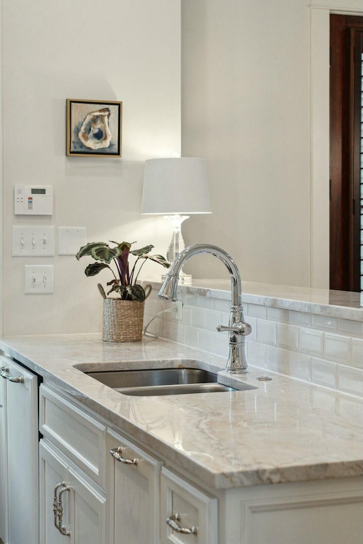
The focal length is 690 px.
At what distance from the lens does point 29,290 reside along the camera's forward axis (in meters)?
2.86

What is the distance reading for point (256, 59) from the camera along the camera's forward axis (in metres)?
3.37

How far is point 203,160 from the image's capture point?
276cm

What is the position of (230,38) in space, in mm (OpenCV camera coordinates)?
(237, -1132, 3330)

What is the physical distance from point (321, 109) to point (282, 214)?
0.58 meters

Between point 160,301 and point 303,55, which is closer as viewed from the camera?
point 160,301

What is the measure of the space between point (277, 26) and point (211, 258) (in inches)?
47.2

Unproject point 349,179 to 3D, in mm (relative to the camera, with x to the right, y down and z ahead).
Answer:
(864, -478, 3547)

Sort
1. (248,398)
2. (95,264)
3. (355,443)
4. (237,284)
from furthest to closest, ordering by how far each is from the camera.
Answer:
(95,264)
(237,284)
(248,398)
(355,443)

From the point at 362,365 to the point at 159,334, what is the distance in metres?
1.32

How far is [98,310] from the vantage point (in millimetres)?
2969

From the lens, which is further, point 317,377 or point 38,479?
point 38,479

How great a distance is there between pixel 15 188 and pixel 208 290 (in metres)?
1.00

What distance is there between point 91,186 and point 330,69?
1466 millimetres

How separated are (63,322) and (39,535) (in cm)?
97

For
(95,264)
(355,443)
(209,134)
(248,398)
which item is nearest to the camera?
(355,443)

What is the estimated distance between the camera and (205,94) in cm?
329

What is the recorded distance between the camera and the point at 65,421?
1.88 metres

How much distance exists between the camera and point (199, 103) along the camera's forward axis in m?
3.28

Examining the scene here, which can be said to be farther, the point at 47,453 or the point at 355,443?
the point at 47,453

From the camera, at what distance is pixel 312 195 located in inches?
136

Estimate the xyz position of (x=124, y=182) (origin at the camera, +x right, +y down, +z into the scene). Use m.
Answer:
(-0.25, -0.39, 2.97)

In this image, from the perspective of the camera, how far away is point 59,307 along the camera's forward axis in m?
2.91
